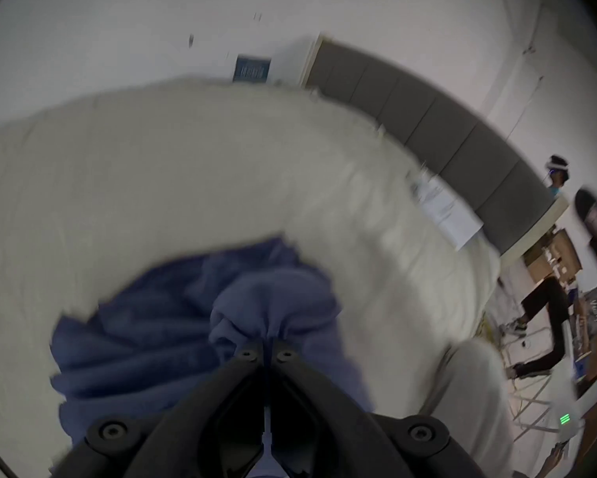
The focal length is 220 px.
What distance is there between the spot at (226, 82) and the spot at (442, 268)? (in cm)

81.2

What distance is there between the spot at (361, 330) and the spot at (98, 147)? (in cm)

49.9

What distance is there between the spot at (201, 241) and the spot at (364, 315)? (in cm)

21.8

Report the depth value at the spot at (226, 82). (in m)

0.608

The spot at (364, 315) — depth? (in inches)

10.4

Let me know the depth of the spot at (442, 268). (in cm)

38.8

